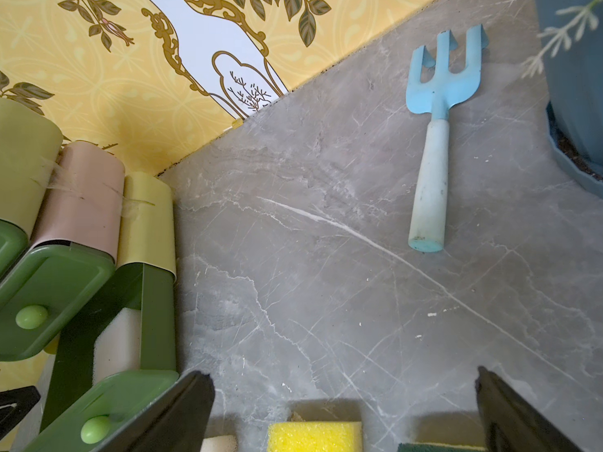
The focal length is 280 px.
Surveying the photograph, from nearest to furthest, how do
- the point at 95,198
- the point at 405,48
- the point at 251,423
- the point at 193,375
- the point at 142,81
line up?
the point at 193,375
the point at 251,423
the point at 405,48
the point at 95,198
the point at 142,81

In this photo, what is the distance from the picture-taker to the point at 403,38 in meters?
0.33

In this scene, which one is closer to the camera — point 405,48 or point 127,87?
point 405,48

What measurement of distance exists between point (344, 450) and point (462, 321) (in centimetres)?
11.2

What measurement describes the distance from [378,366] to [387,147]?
0.20 metres

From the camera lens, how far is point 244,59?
45.0cm

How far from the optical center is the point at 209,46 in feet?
1.45

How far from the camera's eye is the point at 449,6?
30.8cm

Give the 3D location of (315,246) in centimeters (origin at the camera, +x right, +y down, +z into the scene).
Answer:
(1.7, 2.0, 28.6)

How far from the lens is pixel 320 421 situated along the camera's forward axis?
19.8 centimetres

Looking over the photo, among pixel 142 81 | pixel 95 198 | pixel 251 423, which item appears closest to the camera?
pixel 251 423

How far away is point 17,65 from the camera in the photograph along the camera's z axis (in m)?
0.50

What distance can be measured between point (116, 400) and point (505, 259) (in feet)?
1.29

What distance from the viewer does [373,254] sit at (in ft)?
0.78

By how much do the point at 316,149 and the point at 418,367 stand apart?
0.834 ft

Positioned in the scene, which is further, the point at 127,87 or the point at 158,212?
the point at 127,87

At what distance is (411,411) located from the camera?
0.576 ft

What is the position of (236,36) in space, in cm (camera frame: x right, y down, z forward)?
(-9.2, -26.0, 42.4)

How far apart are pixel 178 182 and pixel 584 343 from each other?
59.7 centimetres

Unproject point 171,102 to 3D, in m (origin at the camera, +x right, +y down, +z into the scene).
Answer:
(-0.228, -0.207, 0.530)

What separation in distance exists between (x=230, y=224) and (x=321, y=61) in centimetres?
27.7

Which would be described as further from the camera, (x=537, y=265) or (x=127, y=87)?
(x=127, y=87)

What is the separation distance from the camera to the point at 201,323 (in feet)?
1.14
